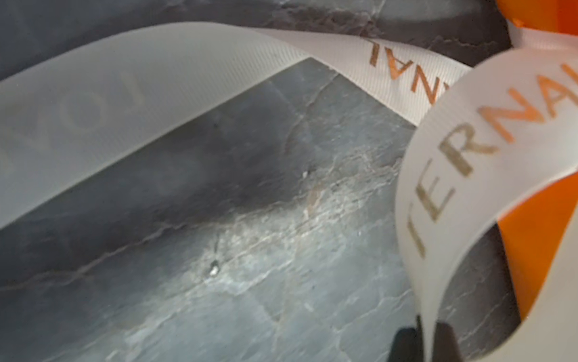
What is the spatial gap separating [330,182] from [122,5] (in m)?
0.072

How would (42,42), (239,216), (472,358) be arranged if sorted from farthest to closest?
(472,358)
(239,216)
(42,42)

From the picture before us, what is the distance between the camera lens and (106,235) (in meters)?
0.129

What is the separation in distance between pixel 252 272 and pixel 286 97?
4.8cm

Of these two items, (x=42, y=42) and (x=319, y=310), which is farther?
(x=319, y=310)

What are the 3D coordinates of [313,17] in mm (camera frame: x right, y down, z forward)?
(7, -44, 131)

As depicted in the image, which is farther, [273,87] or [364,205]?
[364,205]

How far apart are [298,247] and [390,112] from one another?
0.049 meters

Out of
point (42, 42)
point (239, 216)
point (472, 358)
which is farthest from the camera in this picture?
point (472, 358)

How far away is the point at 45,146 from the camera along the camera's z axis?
0.391ft

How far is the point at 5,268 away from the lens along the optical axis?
12.4 cm

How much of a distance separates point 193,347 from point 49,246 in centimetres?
4.5

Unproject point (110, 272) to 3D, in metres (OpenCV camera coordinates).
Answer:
(-0.040, 0.019, 0.132)

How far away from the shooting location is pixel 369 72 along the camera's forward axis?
136 mm

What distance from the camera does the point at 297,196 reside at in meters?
0.145

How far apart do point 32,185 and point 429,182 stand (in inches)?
3.43

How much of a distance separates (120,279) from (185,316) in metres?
0.020

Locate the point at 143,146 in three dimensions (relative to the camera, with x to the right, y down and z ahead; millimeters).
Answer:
(-33, -9, 126)

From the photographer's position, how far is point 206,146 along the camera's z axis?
131 millimetres

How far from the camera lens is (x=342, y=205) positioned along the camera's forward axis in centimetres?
15.2

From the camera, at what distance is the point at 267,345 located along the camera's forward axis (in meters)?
0.154

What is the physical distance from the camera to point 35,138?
0.387ft

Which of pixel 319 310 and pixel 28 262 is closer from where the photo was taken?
pixel 28 262
